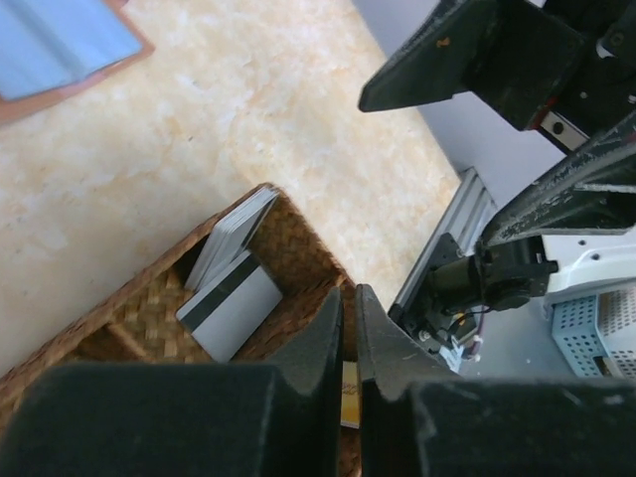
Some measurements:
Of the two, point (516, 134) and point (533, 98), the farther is point (516, 134).
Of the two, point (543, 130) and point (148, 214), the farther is point (148, 214).
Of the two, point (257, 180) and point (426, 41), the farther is point (257, 180).
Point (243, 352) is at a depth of 334 mm.
